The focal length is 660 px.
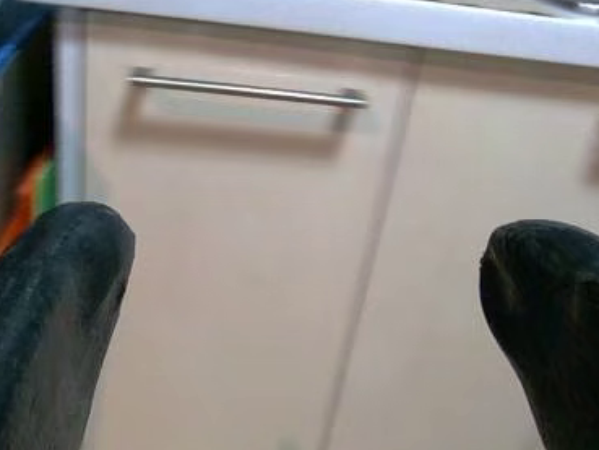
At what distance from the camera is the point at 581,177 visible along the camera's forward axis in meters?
0.63

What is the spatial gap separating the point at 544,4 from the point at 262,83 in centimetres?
29.3

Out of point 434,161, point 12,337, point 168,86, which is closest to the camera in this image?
point 12,337

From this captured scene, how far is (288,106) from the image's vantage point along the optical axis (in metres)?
0.57

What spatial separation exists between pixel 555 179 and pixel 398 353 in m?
0.24

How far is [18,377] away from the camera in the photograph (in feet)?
0.20

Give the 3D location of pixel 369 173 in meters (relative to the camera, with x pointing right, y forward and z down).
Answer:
(0.063, 0.609, -0.049)

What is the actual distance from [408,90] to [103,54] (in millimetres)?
262

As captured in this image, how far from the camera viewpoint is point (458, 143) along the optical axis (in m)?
0.60

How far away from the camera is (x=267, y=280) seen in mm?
658

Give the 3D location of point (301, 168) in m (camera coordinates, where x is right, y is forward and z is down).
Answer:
(0.001, 0.599, -0.053)

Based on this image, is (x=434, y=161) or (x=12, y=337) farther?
(x=434, y=161)

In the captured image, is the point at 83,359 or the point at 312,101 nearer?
the point at 83,359

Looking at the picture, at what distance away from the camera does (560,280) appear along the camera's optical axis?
84mm

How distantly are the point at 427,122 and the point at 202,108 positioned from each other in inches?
7.90

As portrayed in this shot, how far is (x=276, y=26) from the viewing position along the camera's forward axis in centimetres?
52.1

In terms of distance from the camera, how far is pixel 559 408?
87 millimetres

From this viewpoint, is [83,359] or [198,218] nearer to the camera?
[83,359]

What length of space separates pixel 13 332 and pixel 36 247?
0.70 inches

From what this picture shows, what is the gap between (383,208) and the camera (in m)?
0.63

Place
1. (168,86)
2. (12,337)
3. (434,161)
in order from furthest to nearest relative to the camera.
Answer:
(434,161), (168,86), (12,337)

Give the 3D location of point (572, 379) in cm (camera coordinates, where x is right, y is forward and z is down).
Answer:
(3.3, 8.3, 1.8)
